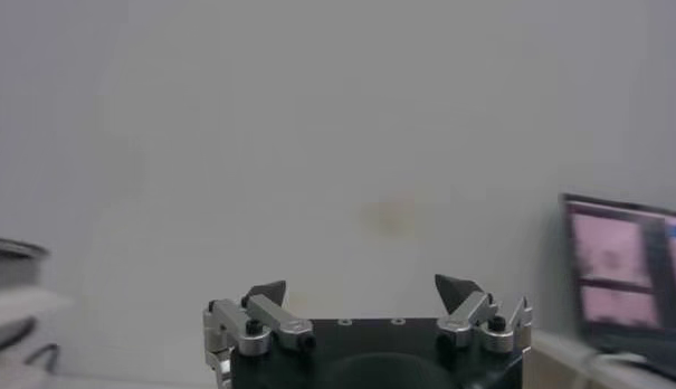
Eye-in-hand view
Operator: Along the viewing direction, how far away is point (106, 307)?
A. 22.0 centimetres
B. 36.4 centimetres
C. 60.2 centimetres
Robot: C
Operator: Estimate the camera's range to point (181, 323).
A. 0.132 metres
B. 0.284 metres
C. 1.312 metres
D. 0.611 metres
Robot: D
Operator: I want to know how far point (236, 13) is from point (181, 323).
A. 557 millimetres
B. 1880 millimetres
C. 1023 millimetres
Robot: A
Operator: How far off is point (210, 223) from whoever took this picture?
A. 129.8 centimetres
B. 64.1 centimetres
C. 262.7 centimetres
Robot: B
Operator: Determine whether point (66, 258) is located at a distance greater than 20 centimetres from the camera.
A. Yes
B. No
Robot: A
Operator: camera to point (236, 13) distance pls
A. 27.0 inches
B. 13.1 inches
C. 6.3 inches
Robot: A
